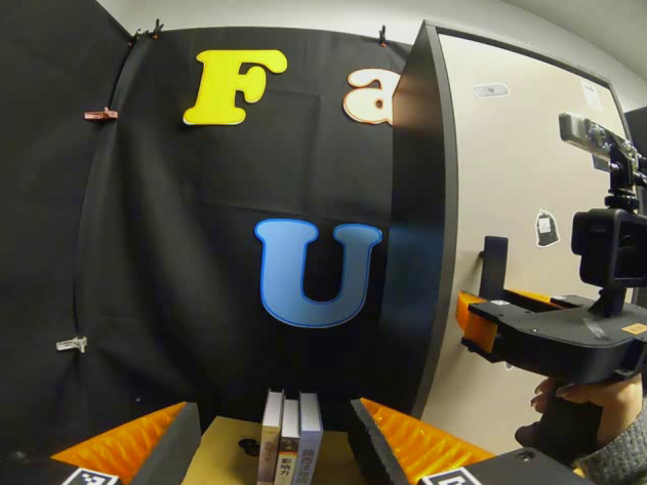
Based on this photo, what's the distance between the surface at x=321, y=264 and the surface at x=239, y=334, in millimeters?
299 mm
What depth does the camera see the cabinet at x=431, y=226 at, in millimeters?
422 mm
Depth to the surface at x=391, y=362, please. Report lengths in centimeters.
53.8 cm
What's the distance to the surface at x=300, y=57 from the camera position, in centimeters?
87.6 cm
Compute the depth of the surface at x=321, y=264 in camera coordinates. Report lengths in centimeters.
82.2 cm
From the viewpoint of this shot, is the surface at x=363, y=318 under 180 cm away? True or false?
true
